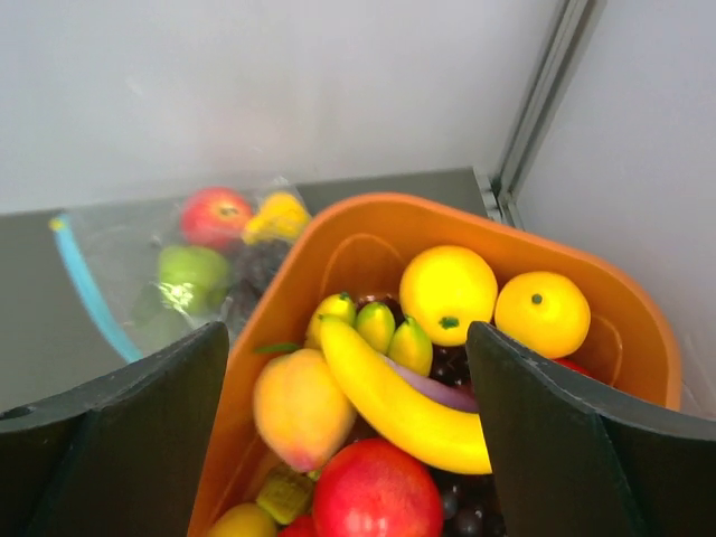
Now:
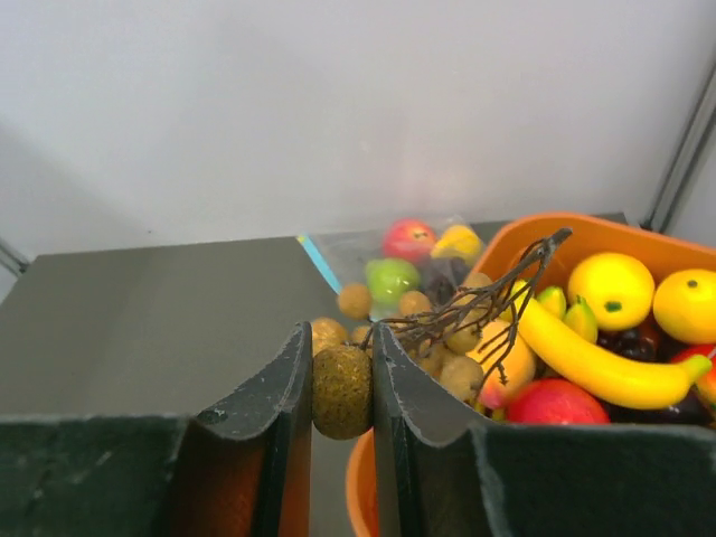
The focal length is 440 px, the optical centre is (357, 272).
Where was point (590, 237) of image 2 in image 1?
[426, 226]
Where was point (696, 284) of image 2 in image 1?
[541, 299]
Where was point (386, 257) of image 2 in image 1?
[184, 244]
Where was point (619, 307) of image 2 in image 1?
[455, 322]
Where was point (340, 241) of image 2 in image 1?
[122, 221]
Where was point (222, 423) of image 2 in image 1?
on the gripper
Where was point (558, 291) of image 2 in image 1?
[382, 309]
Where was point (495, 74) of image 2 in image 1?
out of view
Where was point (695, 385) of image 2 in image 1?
hidden
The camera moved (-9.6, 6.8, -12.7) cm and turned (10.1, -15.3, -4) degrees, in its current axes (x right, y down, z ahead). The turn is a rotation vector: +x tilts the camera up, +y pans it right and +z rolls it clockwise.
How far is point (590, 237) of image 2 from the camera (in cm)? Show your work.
Match in image 1: (426, 226)
Lens distortion: small
Corrected for the turn = (426, 226) rotated by (-10.1, 15.3, 4) degrees = (555, 313)
Shift in y = 313 - 237 = 76 px
Pixels from centre = 313 - 272 = 41 px
Depth = (focal length * move down - pixels from centre * move ahead) / shift = (440 * 6.8 - 41 * (-12.7)) / 76 = (2992 - (-520.7)) / 76 = 3512.7 / 76 = 46.2 cm
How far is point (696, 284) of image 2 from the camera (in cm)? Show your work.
Match in image 1: (541, 299)
Lens distortion: small
Corrected for the turn = (541, 299) rotated by (-10.1, 15.3, 4) degrees = (704, 411)
Shift in y = 411 - 284 = 127 px
Pixels from centre = 411 - 272 = 139 px
Depth = (focal length * move down - pixels from centre * move ahead) / shift = (440 * 6.8 - 139 * (-12.7)) / 127 = (2992 - (-1765.3)) / 127 = 4757.3 / 127 = 37.5 cm
